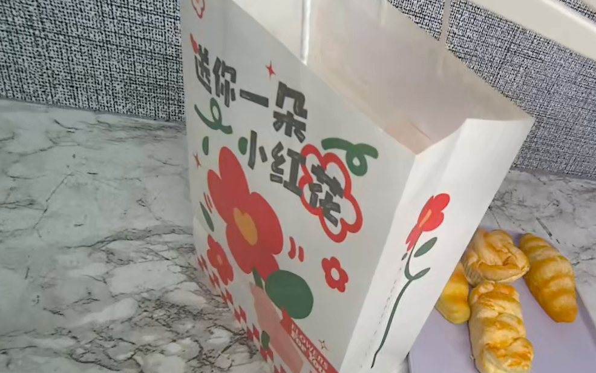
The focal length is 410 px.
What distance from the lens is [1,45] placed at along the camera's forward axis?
607mm

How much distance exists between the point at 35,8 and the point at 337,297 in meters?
0.51

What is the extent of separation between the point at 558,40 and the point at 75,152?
1.721 feet

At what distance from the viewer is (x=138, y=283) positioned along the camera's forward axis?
43.0cm

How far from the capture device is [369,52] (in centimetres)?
32.1

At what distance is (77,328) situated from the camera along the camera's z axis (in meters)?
0.39

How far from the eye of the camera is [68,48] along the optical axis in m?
0.61

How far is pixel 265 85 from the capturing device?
0.25 m

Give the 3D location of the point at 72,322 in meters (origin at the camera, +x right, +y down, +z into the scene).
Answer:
(-0.176, 0.108, 0.395)

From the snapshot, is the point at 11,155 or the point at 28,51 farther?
the point at 28,51

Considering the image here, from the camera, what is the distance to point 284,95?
9.23 inches

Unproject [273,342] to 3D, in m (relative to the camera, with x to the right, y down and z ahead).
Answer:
(-0.018, 0.122, 0.348)

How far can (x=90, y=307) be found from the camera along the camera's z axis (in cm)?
40.7

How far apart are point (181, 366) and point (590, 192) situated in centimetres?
75.2

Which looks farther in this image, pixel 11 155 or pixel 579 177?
pixel 579 177

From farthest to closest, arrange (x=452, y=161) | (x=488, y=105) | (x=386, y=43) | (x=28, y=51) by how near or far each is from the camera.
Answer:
(x=28, y=51), (x=386, y=43), (x=488, y=105), (x=452, y=161)

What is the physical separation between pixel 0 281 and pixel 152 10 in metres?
0.33

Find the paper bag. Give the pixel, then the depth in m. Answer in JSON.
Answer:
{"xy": [304, 202], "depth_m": 0.247}
